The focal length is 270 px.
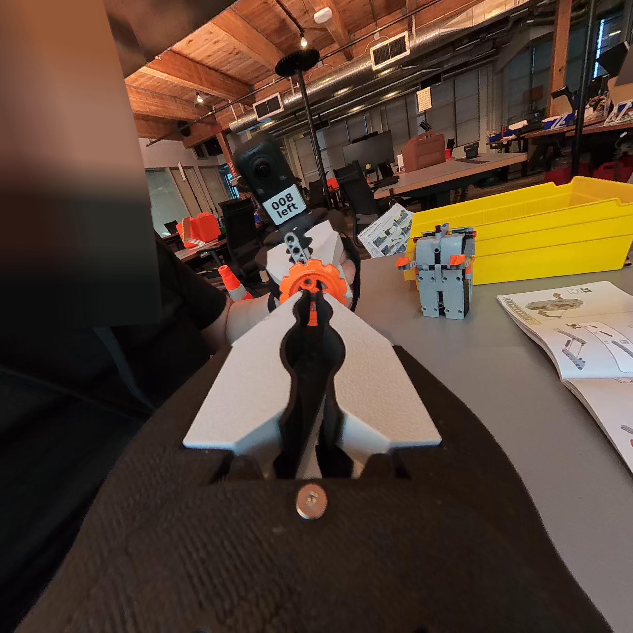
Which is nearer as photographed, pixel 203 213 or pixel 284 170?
pixel 284 170

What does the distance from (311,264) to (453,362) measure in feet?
0.763

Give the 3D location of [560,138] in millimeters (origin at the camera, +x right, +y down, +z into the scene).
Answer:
(2998, -2188, 3261)

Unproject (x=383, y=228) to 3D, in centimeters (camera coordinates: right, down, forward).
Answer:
(39.4, -52.1, 156.8)

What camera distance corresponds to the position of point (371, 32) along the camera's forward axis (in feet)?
15.768

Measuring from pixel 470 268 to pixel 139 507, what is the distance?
0.384 meters

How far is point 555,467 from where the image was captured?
184 millimetres

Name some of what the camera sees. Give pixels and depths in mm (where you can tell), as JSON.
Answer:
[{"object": "beam", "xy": [295, 246], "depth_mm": 171}, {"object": "yellow bin", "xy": [530, 233], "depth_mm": 373}, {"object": "grey table", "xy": [445, 376]}, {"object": "open manual", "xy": [582, 335], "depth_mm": 255}]

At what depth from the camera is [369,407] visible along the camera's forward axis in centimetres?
7.3

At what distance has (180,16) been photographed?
242.9cm

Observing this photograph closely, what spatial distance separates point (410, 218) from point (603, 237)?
1323mm

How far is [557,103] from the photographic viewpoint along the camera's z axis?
3.321 m

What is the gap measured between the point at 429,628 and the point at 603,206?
487 mm

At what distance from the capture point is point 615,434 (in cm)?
18.3

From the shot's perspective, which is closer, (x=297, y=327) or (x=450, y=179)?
(x=297, y=327)

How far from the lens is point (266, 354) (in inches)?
3.59

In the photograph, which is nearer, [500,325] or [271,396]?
[271,396]

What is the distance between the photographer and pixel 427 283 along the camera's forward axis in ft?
1.220
